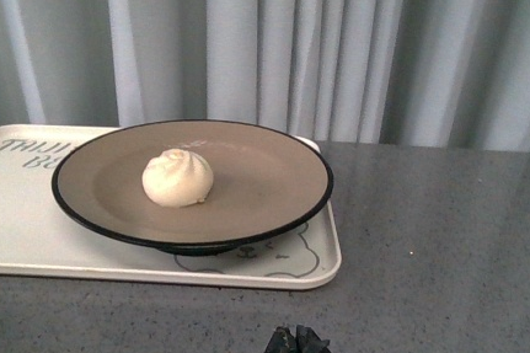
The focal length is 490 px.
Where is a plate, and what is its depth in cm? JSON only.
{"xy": [273, 181], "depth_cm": 43.8}
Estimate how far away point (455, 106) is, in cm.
58.1
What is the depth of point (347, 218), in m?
0.452
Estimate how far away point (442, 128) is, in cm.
59.3
